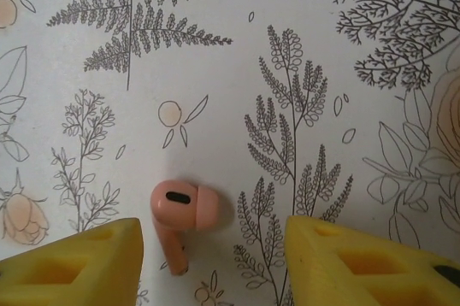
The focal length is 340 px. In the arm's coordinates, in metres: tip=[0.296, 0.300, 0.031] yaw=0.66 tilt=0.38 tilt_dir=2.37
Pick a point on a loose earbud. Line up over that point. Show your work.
Loose earbud: at (177, 211)
Where the gripper would land: (214, 218)
Offset right in the picture ≈ -0.012 m
Offset up in the picture ≈ 0.003 m
Picture right, in the arm's axes = (cos(yaw), sin(yaw)) = (cos(0.66), sin(0.66)) = (0.790, 0.613)
Picture up, in the arm's axes = (-sin(yaw), cos(yaw)) = (-0.613, 0.790)
Move = offset right × picture right + offset up × picture up = -0.012 × (0.790, 0.613) + 0.003 × (-0.613, 0.790) = (-0.011, -0.005) m
Goal = tip + move = (0.296, 0.300) + (-0.011, -0.005) = (0.285, 0.295) m
Length of the move = √((-0.011)² + (-0.005)²) = 0.012 m
Lined up before moving (within 0.02 m)? 0.012 < 0.02, so yes
